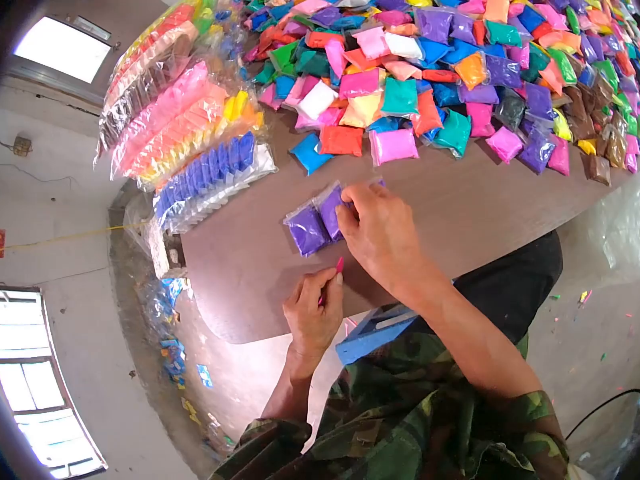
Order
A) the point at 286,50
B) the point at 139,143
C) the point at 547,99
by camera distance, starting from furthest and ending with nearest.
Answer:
the point at 286,50, the point at 139,143, the point at 547,99

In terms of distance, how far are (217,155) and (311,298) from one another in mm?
275

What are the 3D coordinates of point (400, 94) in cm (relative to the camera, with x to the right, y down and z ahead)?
(10.6, -20.0, 27.9)

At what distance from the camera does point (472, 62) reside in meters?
0.238

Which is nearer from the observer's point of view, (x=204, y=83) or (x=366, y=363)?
(x=204, y=83)

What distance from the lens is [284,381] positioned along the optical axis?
34.1 centimetres

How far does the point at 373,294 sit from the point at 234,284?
0.267 metres

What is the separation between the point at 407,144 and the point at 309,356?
0.339m

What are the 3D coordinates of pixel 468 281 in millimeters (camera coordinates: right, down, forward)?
(211, 60, 301)

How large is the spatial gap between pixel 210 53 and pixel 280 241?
35.7cm

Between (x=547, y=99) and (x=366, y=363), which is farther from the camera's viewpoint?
(x=366, y=363)

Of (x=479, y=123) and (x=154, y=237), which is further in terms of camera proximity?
(x=154, y=237)

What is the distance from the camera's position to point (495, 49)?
220mm

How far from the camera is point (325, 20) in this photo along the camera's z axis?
1.034 ft

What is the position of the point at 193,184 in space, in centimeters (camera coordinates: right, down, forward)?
(-22.2, -9.5, 37.9)

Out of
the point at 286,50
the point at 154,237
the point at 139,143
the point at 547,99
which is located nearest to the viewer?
the point at 547,99

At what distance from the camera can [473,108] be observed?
0.272 meters

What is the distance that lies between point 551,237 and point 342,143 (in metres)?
0.372

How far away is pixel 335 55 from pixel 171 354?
1.993 m

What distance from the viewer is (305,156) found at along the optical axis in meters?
0.378

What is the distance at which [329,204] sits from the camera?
35.4cm

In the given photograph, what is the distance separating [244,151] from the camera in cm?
36.0

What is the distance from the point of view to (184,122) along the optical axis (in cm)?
31.3
